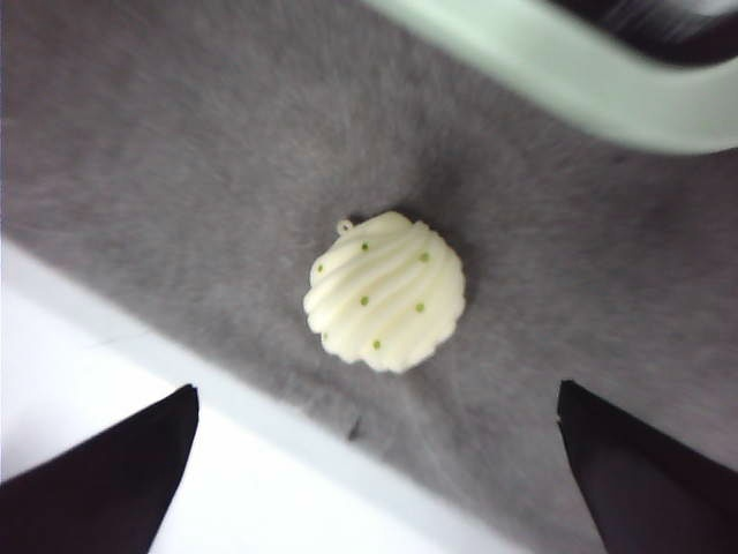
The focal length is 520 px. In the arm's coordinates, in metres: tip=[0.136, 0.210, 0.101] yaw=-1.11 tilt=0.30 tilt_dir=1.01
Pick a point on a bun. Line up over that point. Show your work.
Bun: at (386, 289)
Going straight down, the gripper lands at: (404, 346)
Offset right in the image ≈ -0.006 m
Offset up in the image ≈ 0.020 m
Image right, in the arm's axes = (cos(yaw), sin(yaw)) = (cos(-1.11), sin(-1.11)) = (0.445, -0.896)
Image up, in the arm's axes = (-sin(yaw), cos(yaw)) = (0.896, 0.445)
Move = offset right × image right + offset up × image up = -0.006 × (0.445, -0.896) + 0.020 × (0.896, 0.445) = (0.015, 0.014) m
Goal = tip + move = (0.136, 0.210) + (0.015, 0.014) = (0.151, 0.224) m
Distance to move = √(0.015² + 0.014²) = 0.021 m
Lined up already (within 0.02 m)? 0.021 ≥ 0.02, so no
